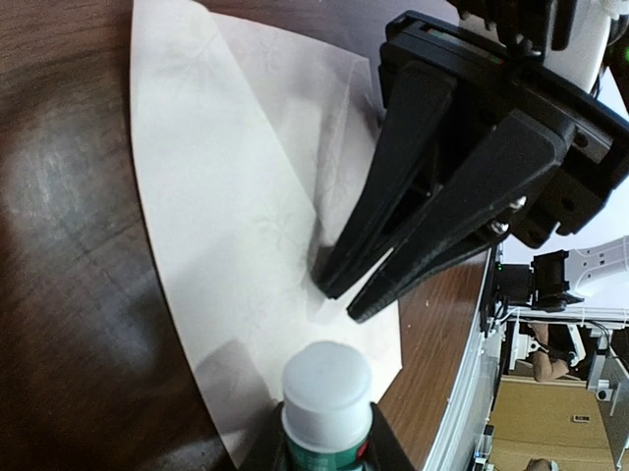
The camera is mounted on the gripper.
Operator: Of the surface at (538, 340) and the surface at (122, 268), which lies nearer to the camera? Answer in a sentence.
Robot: Pretty sure it's the surface at (122, 268).
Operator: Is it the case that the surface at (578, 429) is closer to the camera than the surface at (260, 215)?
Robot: Nope
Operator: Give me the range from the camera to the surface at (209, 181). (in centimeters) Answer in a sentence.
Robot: It's roughly 7.4 cm from the lens.
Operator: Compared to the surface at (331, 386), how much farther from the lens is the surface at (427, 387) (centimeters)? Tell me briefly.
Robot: 16.7 cm farther.
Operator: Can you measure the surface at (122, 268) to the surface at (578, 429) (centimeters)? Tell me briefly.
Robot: roughly 304.8 cm
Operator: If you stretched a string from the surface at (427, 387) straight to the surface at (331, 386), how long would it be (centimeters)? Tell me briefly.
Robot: 20.0 cm
